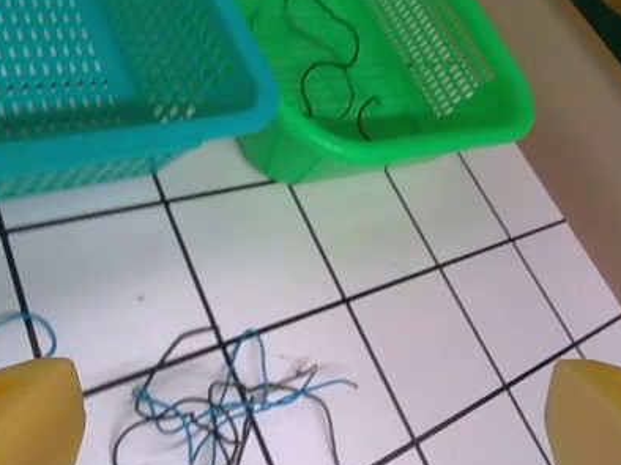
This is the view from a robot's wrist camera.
1. Is 50 centimetres more than the distance from the fingertips to the teal basket located at [5, 79]? Yes or no?
yes
